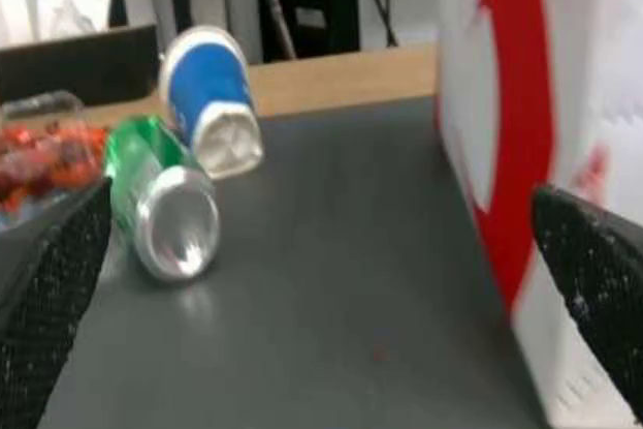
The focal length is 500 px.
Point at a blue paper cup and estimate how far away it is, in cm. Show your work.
Pixel: (203, 86)
Edge pixels: (170, 110), (249, 93)
Span in the image = √((249 - 170)² + (110 - 93)²) = 81 px
Physical span ≈ 8.1 cm
Distance from the camera = focal length × physical span / span in the image = 500 × 8.1 / 81 = 50.0 cm
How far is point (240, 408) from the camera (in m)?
0.24
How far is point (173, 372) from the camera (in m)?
0.27
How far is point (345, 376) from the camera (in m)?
0.25
